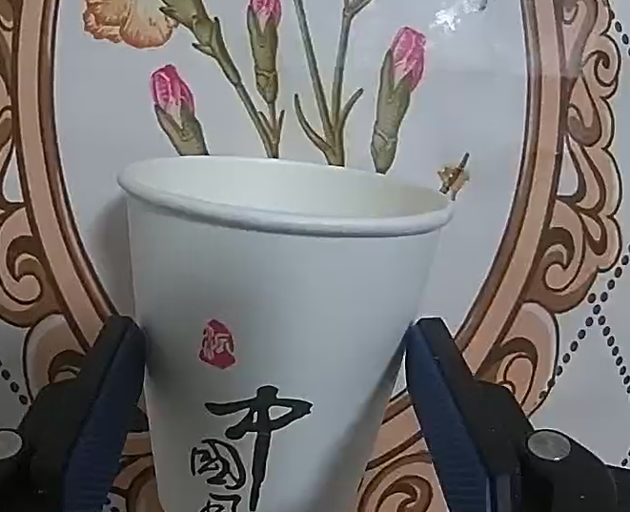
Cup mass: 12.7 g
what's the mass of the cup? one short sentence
The cup's mass is 12.7 g.

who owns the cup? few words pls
Can't tell from the photo.

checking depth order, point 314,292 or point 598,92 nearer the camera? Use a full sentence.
Of point 598,92 and point 314,292, the one nearer the lens is point 314,292.

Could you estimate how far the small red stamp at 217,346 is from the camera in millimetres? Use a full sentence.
The camera is separated from the small red stamp at 217,346 by 104 millimeters.

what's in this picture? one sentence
A white paper cup with black Chinese characters and a red seal mark sits between two dark gripper fingers, over a surface printed with flowers and an ornate brown border.

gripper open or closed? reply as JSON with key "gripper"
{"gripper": "open"}

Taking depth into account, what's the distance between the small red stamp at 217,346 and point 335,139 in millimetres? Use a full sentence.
The real-world distance between the small red stamp at 217,346 and point 335,139 is approximately 79 millimeters.

